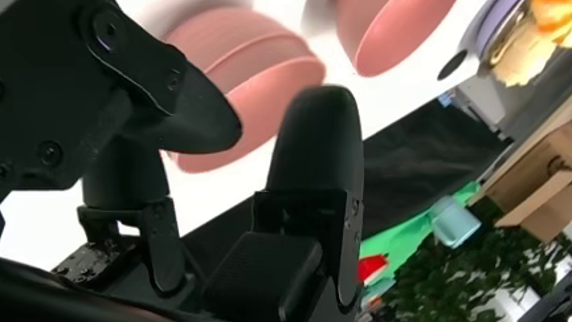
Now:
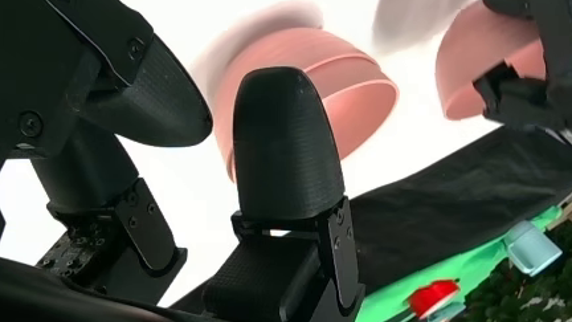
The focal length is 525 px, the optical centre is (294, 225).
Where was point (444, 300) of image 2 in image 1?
[373, 275]
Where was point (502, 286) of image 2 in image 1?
[429, 262]
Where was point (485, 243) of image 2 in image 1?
[410, 218]
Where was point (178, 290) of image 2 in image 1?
hidden
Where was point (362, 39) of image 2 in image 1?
[290, 18]
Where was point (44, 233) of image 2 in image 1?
out of view
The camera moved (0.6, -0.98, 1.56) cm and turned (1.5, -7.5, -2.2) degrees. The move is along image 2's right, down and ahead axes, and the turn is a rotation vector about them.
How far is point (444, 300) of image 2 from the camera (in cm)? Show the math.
In image 1: (373, 275)
Lens distortion: small
Corrected for the turn = (373, 275) rotated by (-1.5, 7.5, 2.2) degrees = (443, 295)
Parallax in y = 295 − 300 = -5 px, too small to triangulate
Estimated depth ≈ 96.5 cm
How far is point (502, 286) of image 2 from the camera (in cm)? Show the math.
In image 1: (429, 262)
Lens distortion: small
Corrected for the turn = (429, 262) rotated by (-1.5, 7.5, 2.2) degrees = (504, 285)
Parallax in x = 504 − 502 = 2 px, too small to triangulate
Estimated depth ≈ 370.4 cm
